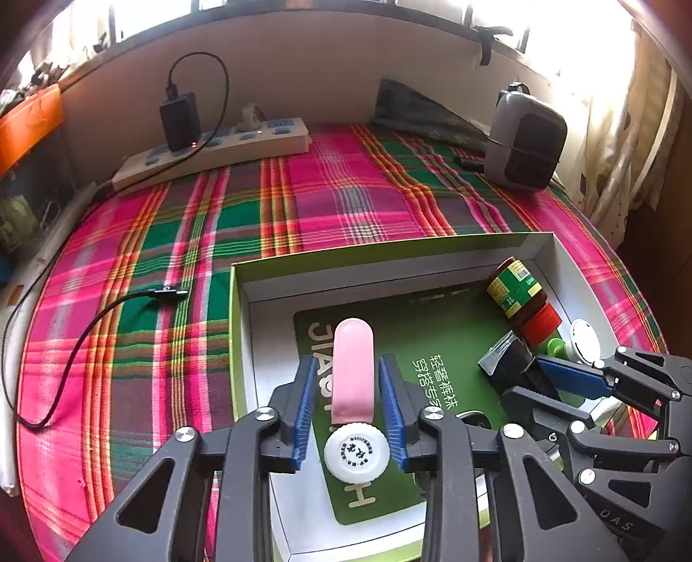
Q: If you measured straight from the white ribbed cap seen at (356, 452) to the pink oblong case seen at (353, 372) with a ruler, what would you get? Answer in cm. Number only.
A: 3.4
Q: How much distance separates the camera from the pink oblong case seen at (353, 372)? Answer in cm. Number only.
A: 11.0
Q: Taking depth into account, what's the distance between the surface at (246, 403) and the surface at (502, 259)? Answer in cm. Number only.
A: 19.5
